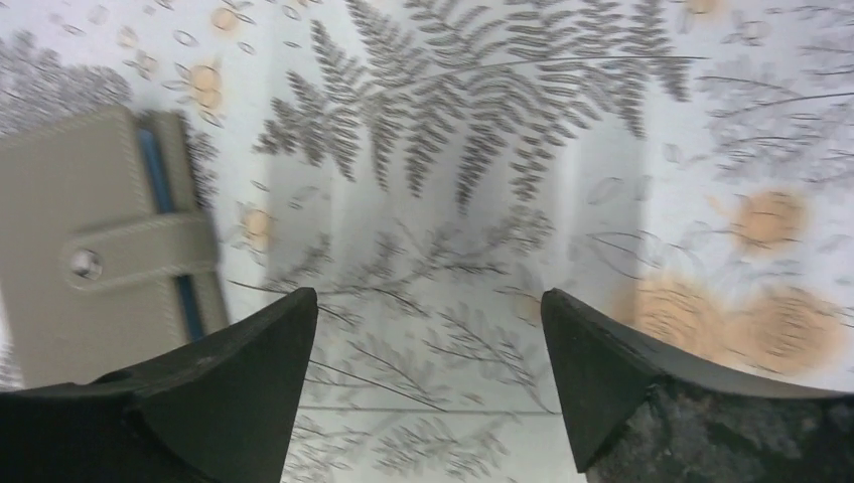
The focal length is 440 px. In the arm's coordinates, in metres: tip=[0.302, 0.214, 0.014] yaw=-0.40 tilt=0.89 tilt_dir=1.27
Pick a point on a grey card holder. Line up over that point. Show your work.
Grey card holder: pixel (111, 292)
Where the gripper would land: (432, 296)
Gap right in the image ≈ -0.114 m
Gap up in the image ≈ 0.002 m
Image right, in the arm's axes = (cos(yaw), sin(yaw)) = (cos(-0.40), sin(-0.40)) = (0.921, -0.389)
Image up, in the arm's axes = (-sin(yaw), cos(yaw)) = (0.389, 0.921)
Move = gap right · image right + gap up · image up = -0.114 · (0.921, -0.389) + 0.002 · (0.389, 0.921) = (-0.104, 0.046) m
Target = tip + move = (0.302, 0.214) + (-0.104, 0.046) = (0.198, 0.260) m
Length of the move = √((-0.104)² + 0.046²) = 0.114 m
Already lined up (within 0.02 m)? 0.114 ≥ 0.02, so no
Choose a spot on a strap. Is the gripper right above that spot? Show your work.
Strap: pixel (161, 247)
Where the gripper would land: (432, 296)
Gap right in the image ≈ -0.092 m
Gap up in the image ≈ 0.018 m
Image right, in the arm's axes = (cos(yaw), sin(yaw)) = (cos(-0.40), sin(-0.40)) = (0.921, -0.389)
Image up, in the arm's axes = (-sin(yaw), cos(yaw)) = (0.389, 0.921)
Move = gap right · image right + gap up · image up = -0.092 · (0.921, -0.389) + 0.018 · (0.389, 0.921) = (-0.078, 0.052) m
Target = tip + move = (0.302, 0.214) + (-0.078, 0.052) = (0.224, 0.266) m
Length of the move = √((-0.078)² + 0.052²) = 0.094 m
Lined up (within 0.02 m)? 0.094 ≥ 0.02, so no
